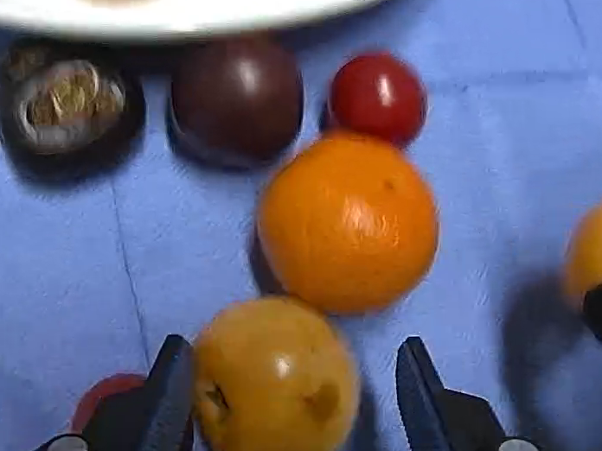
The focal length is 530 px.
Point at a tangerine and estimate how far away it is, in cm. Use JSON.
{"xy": [349, 225], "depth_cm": 12.4}
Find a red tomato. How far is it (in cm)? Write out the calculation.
Pixel: (376, 99)
Endpoints: (329, 84), (426, 109)
Apparent span = sqrt((426 - 329)^2 + (109 - 84)^2) = 100 px
Real span: about 3.1 cm
Depth = focal length * real span / apparent span = 530 * 3.1 / 100 = 16.4 cm
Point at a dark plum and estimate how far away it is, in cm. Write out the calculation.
Pixel: (236, 99)
Endpoints: (169, 103), (304, 103)
Apparent span = 304 - 169 = 135 px
Real span: about 3.7 cm
Depth = focal length * real span / apparent span = 530 * 3.7 / 135 = 14.5 cm
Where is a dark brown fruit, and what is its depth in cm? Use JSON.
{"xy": [67, 108], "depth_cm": 13.3}
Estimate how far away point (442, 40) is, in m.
0.20
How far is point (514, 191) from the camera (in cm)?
18.4
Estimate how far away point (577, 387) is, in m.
0.17
